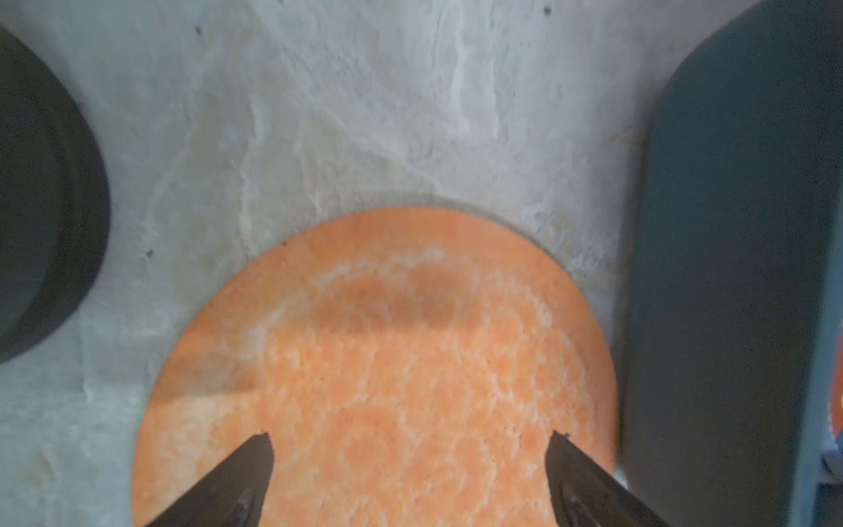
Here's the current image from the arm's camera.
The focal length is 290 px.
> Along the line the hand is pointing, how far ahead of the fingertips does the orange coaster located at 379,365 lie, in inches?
Looks like 1.0 inches.
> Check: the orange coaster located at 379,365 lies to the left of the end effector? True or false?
true
